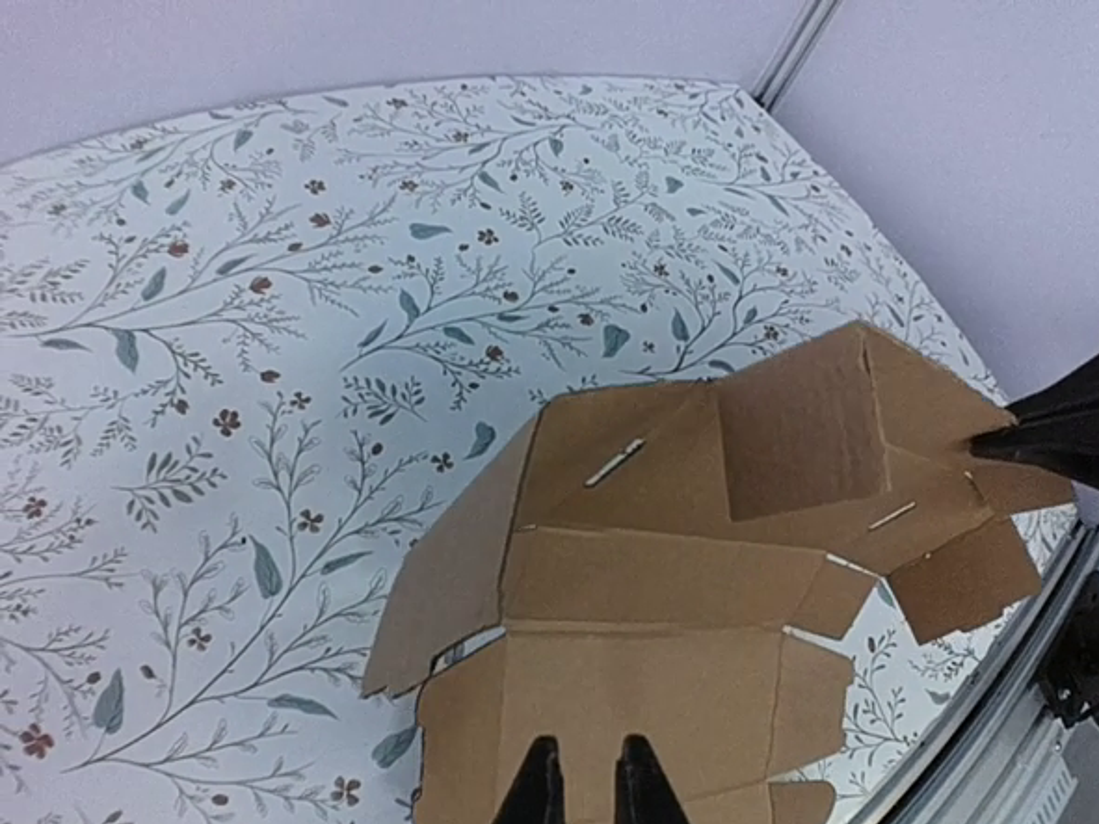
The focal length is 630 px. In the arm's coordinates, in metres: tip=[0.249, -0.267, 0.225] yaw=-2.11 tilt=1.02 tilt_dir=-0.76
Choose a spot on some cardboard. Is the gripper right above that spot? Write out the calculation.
Cardboard: pixel (646, 540)
Going straight down, the gripper lands at: (434, 772)
Offset right in the picture ≈ 0.060 m
Offset up in the picture ≈ 0.088 m
Picture right, in the arm's axes = (cos(yaw), sin(yaw)) = (cos(-2.11), sin(-2.11)) = (-0.513, -0.858)
Picture up, in the arm's axes = (-sin(yaw), cos(yaw)) = (0.858, -0.513)
Move = offset right × picture right + offset up × picture up = 0.060 × (-0.513, -0.858) + 0.088 × (0.858, -0.513) = (0.045, -0.097) m
Target = tip + move = (0.249, -0.267) + (0.045, -0.097) = (0.294, -0.364) m
Distance to move = √(0.045² + (-0.097)²) = 0.107 m
Lined up (within 0.02 m)? 0.107 ≥ 0.02, so no
